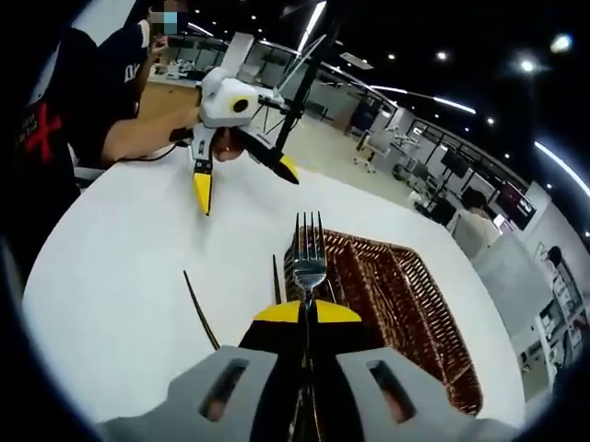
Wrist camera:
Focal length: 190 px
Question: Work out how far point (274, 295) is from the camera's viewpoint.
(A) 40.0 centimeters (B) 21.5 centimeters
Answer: B

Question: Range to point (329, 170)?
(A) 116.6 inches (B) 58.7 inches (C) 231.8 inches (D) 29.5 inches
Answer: A

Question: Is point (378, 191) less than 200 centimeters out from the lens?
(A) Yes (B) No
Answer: B

